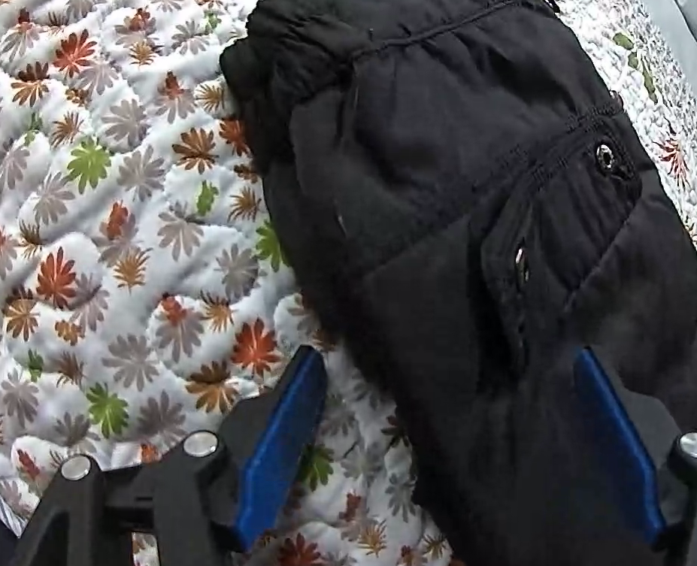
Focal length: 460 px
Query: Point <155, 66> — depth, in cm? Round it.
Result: Roughly 13 cm.
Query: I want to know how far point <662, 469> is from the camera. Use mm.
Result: Point <662, 469> sits about 62 mm away.
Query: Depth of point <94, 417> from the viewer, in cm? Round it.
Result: Somewhere near 12 cm.
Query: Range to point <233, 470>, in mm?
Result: Roughly 78 mm.
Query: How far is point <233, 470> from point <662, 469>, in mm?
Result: Close to 76 mm.
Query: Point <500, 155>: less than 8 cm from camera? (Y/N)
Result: N
